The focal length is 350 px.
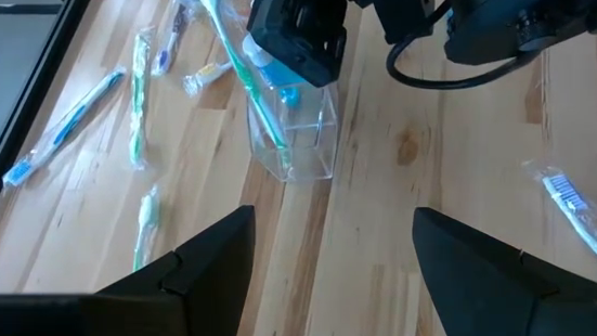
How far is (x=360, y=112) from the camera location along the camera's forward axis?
353 millimetres

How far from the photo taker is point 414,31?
23.8 cm

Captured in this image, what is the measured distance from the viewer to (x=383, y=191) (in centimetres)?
32.1

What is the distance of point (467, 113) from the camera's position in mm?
326

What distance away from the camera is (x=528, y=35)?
0.15m

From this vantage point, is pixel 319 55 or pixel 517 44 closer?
pixel 517 44

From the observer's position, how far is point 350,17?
15.56 inches

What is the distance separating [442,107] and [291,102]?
148 millimetres

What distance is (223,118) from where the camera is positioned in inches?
15.34

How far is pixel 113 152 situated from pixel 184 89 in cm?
11.1

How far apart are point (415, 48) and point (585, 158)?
18.2 centimetres

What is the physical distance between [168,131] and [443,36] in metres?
0.32

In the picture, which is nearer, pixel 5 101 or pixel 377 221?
pixel 377 221

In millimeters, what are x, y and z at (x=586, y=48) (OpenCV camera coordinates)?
(267, -111, 320)

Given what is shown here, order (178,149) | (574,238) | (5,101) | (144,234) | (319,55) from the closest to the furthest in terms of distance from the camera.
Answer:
1. (319,55)
2. (574,238)
3. (144,234)
4. (178,149)
5. (5,101)

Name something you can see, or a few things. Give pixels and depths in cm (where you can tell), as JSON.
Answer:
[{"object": "toothbrushing station", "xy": [296, 130], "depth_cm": 36.2}, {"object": "wrapped toothbrush", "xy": [235, 60]}]

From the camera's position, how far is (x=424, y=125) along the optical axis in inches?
13.11

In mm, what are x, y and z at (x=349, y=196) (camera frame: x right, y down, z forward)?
(47, 27, 327)
